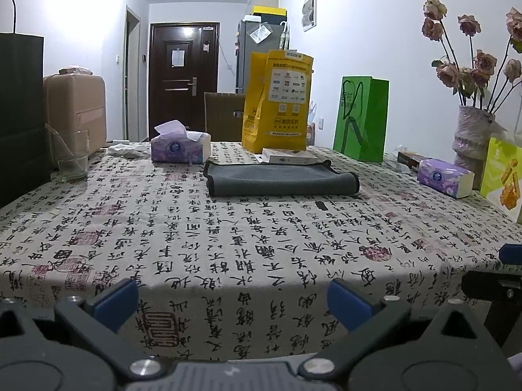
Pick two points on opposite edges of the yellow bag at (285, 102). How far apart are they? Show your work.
Real size ≈ 19.1 cm
Edges: (245, 99), (309, 105)
Size in the image = √((309 - 245)² + (105 - 99)²) = 64 px
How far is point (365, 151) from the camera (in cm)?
83.9
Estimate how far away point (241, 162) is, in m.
0.745
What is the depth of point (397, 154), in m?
0.995
